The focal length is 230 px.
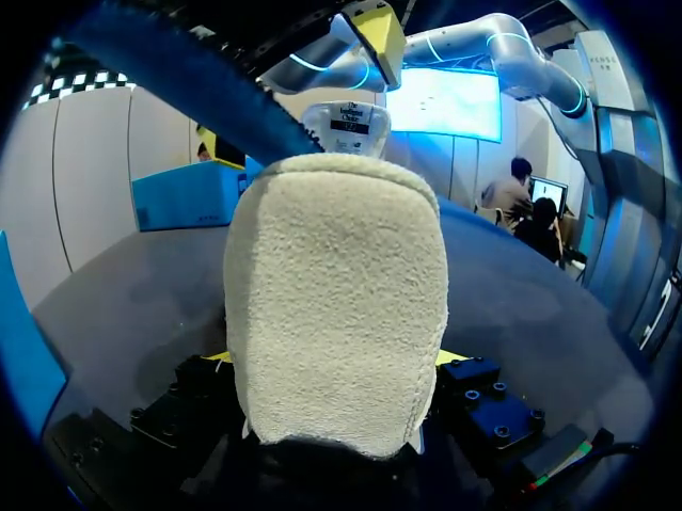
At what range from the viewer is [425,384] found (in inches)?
2.08

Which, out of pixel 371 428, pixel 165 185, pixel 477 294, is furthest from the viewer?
pixel 165 185

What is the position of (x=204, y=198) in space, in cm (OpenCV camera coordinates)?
(-28.3, -11.9, 39.8)

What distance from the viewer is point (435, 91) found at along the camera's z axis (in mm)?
1419

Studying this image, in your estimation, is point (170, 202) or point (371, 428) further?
point (170, 202)

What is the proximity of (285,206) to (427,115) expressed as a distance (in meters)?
2.075

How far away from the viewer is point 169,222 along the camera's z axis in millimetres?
415

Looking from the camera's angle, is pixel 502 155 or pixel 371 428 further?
pixel 502 155

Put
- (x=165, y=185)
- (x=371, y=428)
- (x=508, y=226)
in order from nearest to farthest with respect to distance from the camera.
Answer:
(x=371, y=428), (x=165, y=185), (x=508, y=226)

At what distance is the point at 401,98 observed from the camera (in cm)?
164.0

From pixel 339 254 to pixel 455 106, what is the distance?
2043mm

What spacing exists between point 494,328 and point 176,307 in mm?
305

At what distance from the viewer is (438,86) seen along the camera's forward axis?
1387 mm

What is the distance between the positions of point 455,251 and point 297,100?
2565 mm

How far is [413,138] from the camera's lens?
6.311 ft

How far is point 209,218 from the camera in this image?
0.416m

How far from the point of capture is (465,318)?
6.99 inches

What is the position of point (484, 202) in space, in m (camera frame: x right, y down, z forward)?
(1.264, -0.477, 1.672)

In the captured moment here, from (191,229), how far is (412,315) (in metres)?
0.504

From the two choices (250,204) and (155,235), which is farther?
(155,235)

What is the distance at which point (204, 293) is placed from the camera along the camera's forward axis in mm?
205

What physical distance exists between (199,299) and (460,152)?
2303 millimetres

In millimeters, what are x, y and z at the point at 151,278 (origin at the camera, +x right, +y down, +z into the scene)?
(-254, 30, 222)
